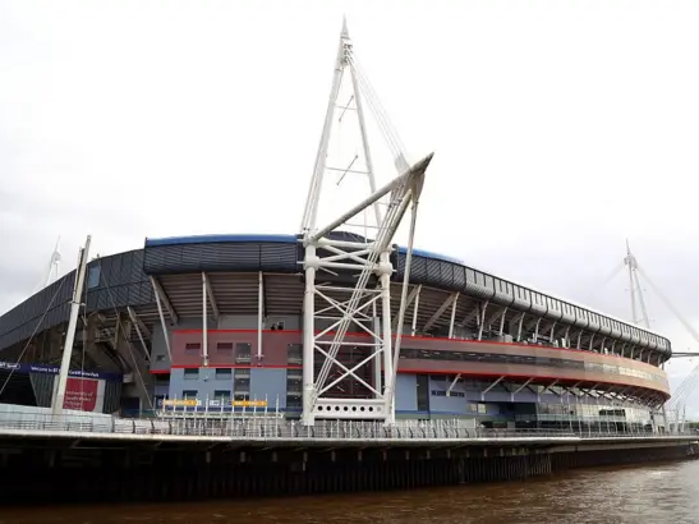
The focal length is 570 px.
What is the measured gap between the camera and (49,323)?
228 ft

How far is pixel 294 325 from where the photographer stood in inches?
2361

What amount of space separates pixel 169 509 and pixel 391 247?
28590 mm

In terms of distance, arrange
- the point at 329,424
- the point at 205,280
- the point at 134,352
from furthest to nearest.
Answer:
the point at 134,352 > the point at 205,280 > the point at 329,424

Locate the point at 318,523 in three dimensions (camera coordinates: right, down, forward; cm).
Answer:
(-141, 1199, 2602)

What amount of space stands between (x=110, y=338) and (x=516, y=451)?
4549 cm

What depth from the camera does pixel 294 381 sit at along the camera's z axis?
5622 centimetres

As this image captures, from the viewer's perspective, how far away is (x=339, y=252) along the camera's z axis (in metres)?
50.1

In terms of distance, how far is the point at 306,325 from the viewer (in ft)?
159

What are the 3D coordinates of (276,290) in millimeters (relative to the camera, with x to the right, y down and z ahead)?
(-7324, 2889, 56837)

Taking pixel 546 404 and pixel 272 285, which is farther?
pixel 546 404

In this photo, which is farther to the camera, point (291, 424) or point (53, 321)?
point (53, 321)

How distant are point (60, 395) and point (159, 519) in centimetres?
1010

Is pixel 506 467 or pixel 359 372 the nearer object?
pixel 506 467

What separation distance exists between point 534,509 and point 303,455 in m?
14.1

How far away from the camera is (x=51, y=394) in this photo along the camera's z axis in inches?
2337

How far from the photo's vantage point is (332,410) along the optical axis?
154ft

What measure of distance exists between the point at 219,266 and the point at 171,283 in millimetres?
6425

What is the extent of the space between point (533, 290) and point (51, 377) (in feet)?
190

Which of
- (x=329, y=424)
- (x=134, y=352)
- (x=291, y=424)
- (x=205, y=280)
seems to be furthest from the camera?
(x=134, y=352)

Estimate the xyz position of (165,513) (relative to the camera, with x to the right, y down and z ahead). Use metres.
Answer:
(-9.21, 12.57, 28.23)

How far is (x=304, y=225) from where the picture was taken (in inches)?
2070

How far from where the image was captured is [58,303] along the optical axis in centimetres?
6727
